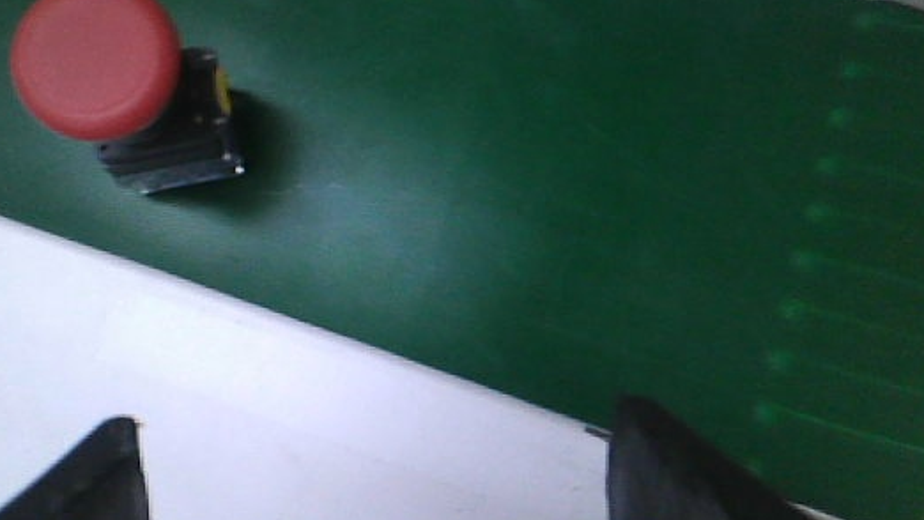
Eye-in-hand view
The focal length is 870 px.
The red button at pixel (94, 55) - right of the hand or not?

nope

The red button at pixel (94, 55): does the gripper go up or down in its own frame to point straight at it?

To aim directly at the red button at pixel (94, 55), the end effector must shift, in its own frame, up.

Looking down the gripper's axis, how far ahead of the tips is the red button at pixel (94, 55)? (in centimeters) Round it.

Ignoring sideways offset, the red button at pixel (94, 55) is ahead of the fingertips along the gripper's axis by 10 cm.

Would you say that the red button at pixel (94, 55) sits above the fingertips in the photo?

Yep.

